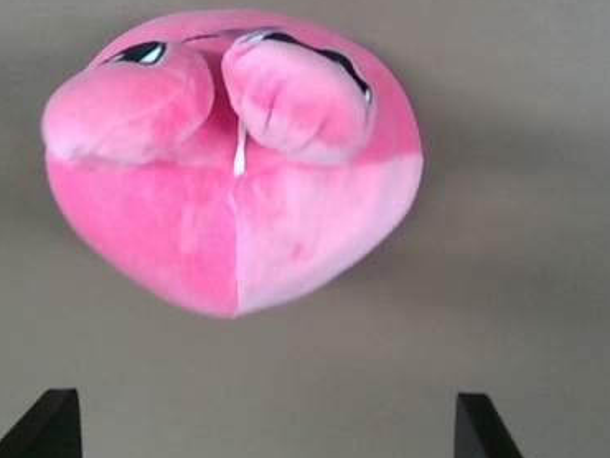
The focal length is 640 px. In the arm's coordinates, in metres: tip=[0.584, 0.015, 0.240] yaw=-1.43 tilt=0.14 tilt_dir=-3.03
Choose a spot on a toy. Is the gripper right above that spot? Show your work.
Toy: at (229, 167)
Where the gripper would land: (290, 253)
Offset right in the picture ≈ -0.021 m
Offset up in the picture ≈ 0.042 m
Picture right, in the arm's axes = (cos(yaw), sin(yaw)) = (cos(-1.43), sin(-1.43)) = (0.140, -0.990)
Picture up, in the arm's axes = (-sin(yaw), cos(yaw)) = (0.990, 0.140)
Move = offset right × picture right + offset up × picture up = -0.021 × (0.140, -0.990) + 0.042 × (0.990, 0.140) = (0.039, 0.027) m
New position = tip + move = (0.584, 0.015) + (0.039, 0.027) = (0.623, 0.042) m
Distance to move = √(0.039² + 0.027²) = 0.047 m
Lined up (within 0.02 m)? 0.047 ≥ 0.02, so no
